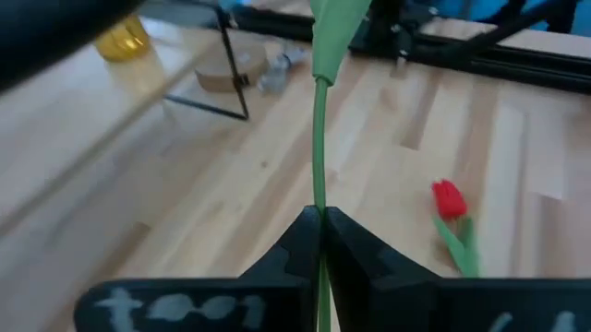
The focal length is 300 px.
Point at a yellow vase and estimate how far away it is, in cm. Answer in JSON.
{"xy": [122, 44], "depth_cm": 34.3}
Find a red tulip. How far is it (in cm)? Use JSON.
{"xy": [452, 208], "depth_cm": 33.9}
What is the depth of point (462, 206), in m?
0.338
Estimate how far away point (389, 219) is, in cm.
35.7
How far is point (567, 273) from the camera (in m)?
0.303
